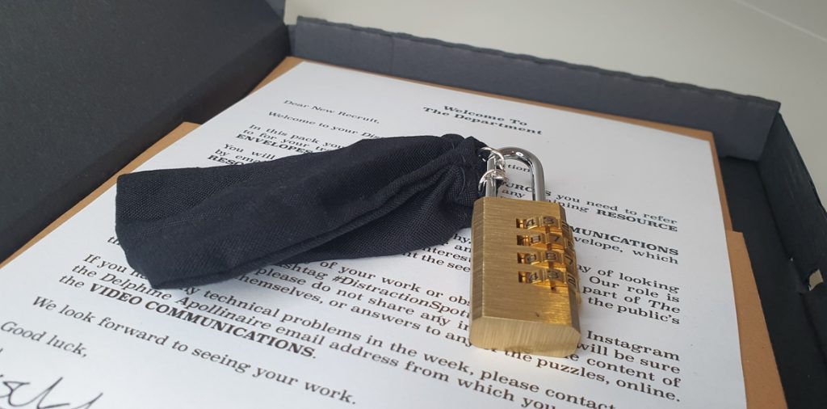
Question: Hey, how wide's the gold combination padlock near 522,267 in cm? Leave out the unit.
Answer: 3.5

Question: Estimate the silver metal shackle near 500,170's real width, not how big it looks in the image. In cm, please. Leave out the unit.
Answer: 2.2

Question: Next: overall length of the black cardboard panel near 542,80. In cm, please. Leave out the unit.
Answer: 23.3

